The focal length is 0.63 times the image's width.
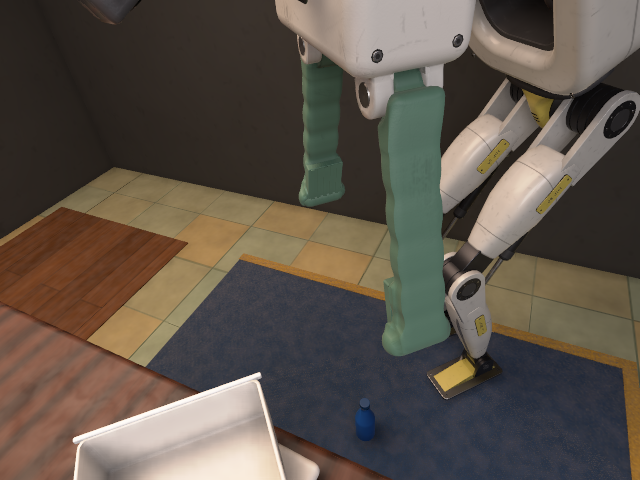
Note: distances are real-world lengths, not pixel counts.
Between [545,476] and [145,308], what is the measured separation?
147.4 cm

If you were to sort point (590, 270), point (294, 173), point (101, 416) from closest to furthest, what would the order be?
point (101, 416) → point (590, 270) → point (294, 173)

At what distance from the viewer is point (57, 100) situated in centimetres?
223.0

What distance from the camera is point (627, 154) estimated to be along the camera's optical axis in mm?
1330

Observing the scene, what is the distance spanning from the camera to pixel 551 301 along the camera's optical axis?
1.523 meters

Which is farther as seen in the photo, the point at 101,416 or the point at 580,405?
the point at 580,405

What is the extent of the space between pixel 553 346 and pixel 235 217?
1.499 meters

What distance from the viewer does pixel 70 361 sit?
637 mm

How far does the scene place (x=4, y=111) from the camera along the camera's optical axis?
2.013m

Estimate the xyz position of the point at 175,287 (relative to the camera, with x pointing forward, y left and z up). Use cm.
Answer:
(174.4, 61.8, -20.3)

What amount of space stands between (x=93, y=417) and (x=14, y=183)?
209.2 centimetres

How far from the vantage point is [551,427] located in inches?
45.87

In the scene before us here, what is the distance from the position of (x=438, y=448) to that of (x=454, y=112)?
1117 mm

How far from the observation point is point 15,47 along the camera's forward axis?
1.995 metres

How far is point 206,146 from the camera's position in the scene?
2.155m

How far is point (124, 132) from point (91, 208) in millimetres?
482

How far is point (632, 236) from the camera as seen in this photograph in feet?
4.872

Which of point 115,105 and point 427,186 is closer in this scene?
point 427,186

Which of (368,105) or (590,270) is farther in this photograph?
(590,270)

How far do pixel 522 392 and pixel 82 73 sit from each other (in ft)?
8.370

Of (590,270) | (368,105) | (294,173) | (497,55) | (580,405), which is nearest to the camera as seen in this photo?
(368,105)

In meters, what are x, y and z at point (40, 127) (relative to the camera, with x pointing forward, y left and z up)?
(2.181, 1.495, 0.602)

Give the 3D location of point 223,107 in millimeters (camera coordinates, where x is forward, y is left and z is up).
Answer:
(1942, 460, 631)
